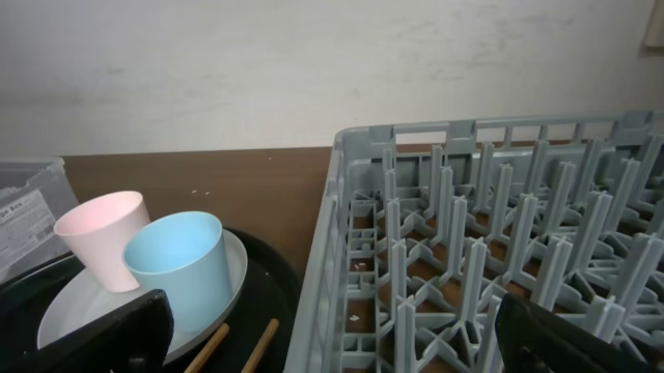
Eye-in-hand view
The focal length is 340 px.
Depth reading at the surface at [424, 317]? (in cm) That's 26.8 cm.
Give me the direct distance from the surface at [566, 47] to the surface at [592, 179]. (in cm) I get 22.8 cm.
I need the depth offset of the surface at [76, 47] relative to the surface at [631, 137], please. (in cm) Around 24.9 cm deeper.
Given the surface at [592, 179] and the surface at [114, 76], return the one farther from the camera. The surface at [114, 76] is the more distant one.
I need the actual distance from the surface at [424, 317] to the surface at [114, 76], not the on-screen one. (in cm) approx 68.9 cm
